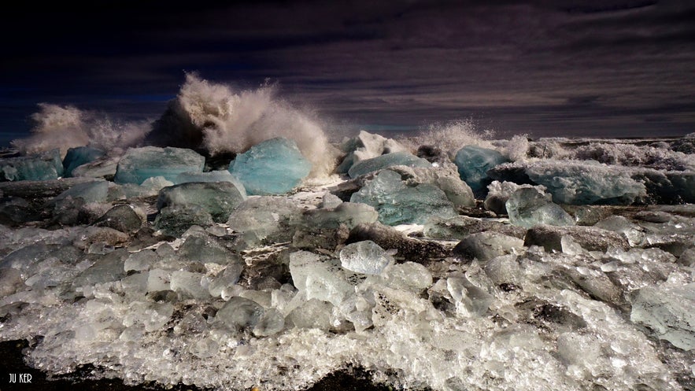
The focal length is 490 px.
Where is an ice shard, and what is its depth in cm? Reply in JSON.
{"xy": [403, 200], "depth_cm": 465.6}
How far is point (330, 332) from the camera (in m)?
2.62
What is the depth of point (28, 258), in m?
3.33
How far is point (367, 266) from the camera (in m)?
3.11
